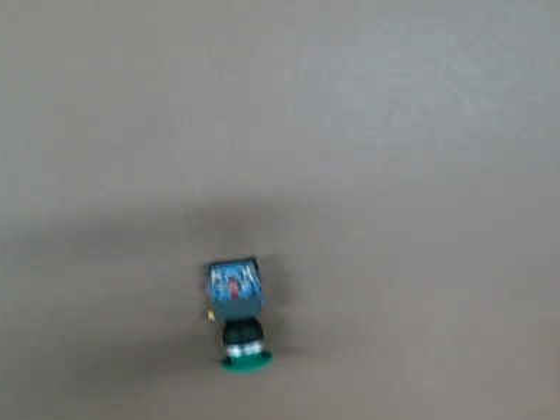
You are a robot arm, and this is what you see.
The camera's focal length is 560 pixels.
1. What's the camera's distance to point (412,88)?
15.2 in
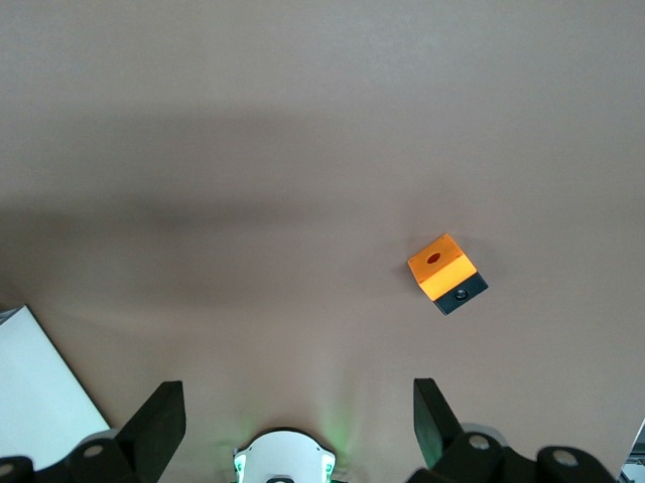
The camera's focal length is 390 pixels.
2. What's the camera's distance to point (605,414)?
28.3 in
